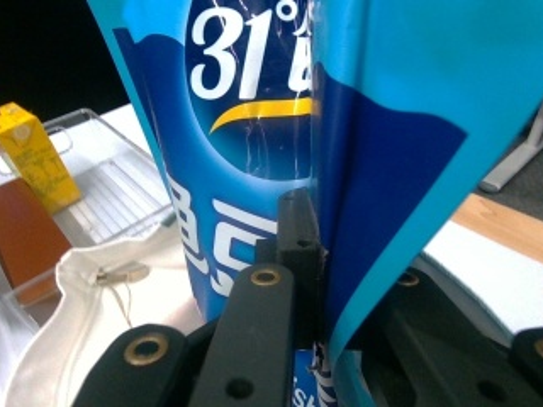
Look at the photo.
**How much distance separates the camera from the spot at pixel column 304, row 324, in centimeters? Roughly is fine.**
Estimated at 8 centimetres.

**How much distance separates the camera from the spot at pixel column 97, row 292, in centimeters? Roughly is fine.**
Estimated at 24 centimetres.

**How much distance separates the camera from the spot at pixel column 509, row 211, in centimeters? Roughly is fine.**
Estimated at 39 centimetres.

